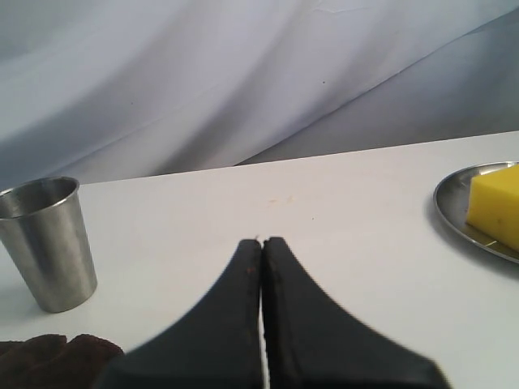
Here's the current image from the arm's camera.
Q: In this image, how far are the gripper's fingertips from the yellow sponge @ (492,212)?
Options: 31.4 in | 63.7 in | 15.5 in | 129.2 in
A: 15.5 in
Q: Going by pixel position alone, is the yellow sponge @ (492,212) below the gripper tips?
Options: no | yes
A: no
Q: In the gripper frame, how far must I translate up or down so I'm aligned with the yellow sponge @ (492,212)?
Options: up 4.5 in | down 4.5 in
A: down 4.5 in
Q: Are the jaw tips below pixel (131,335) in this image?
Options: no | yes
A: no
